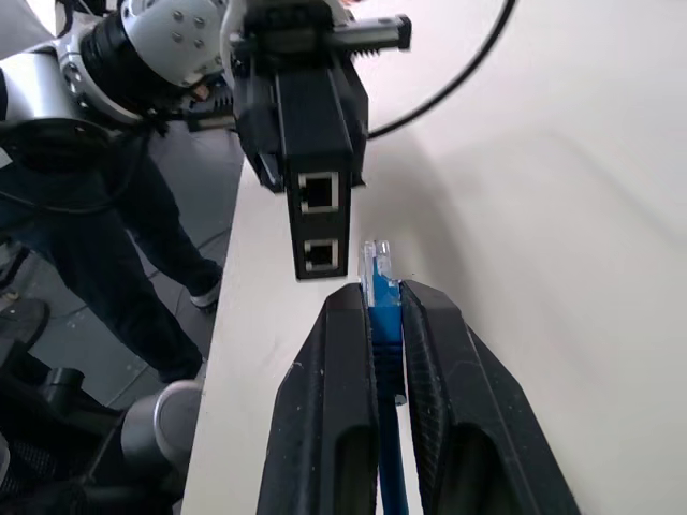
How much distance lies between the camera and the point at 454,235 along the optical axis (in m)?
0.252

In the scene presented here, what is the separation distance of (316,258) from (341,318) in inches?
2.67

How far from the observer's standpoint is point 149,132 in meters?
0.297

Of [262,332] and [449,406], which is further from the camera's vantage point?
[262,332]

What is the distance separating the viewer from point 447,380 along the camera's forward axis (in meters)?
0.063

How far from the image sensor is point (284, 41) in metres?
0.155

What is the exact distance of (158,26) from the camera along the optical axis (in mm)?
226

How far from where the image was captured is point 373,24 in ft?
0.534

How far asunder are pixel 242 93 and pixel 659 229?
206 millimetres

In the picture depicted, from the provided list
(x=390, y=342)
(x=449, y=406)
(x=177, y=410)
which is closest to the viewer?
(x=449, y=406)

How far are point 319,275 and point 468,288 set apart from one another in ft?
0.352

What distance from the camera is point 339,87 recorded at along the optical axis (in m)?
0.140

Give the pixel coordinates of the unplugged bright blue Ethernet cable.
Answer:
[378, 288]

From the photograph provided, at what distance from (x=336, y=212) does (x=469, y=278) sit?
122 millimetres

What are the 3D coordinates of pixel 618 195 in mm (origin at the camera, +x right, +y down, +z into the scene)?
(152, -33, 227)

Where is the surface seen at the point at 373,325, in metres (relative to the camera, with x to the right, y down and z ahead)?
(0.007, 0.014, 0.088)

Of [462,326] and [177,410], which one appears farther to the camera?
[177,410]

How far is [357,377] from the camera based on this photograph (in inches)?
2.51
